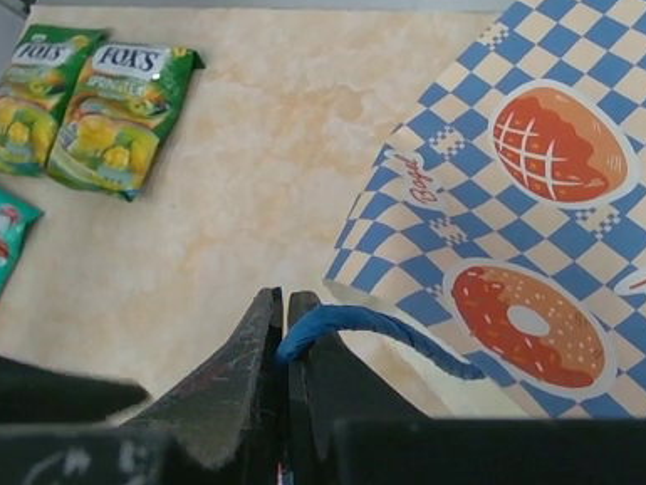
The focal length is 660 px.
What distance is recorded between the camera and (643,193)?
0.215 meters

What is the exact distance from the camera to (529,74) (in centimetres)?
25.0

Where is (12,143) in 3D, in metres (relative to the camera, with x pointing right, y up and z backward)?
(-0.304, 0.097, -0.630)

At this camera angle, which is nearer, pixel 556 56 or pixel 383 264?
pixel 383 264

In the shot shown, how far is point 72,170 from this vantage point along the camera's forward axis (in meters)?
0.588

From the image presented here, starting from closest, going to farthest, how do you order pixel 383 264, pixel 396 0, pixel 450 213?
pixel 383 264
pixel 450 213
pixel 396 0

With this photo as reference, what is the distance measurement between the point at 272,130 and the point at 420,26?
138 millimetres

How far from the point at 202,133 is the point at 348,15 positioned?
0.156 meters

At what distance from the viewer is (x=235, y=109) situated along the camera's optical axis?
1.787 feet

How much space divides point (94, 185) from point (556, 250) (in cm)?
45.4

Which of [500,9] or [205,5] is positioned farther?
[205,5]

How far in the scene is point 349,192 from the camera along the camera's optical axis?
472 mm

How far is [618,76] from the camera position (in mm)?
234

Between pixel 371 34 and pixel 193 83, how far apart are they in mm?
172

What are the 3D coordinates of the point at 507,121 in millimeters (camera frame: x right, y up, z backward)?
(69, 45, -246)

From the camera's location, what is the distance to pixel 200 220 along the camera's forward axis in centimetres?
53.1

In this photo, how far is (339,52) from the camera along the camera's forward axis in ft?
1.671

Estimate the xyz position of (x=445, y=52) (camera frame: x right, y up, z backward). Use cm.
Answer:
(8.7, 13.5, -46.4)

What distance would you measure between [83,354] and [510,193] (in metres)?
0.433

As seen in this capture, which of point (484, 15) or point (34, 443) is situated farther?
point (484, 15)

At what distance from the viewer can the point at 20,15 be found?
2.574ft

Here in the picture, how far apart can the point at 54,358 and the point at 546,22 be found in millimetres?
486

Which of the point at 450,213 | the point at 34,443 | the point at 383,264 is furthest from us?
the point at 450,213
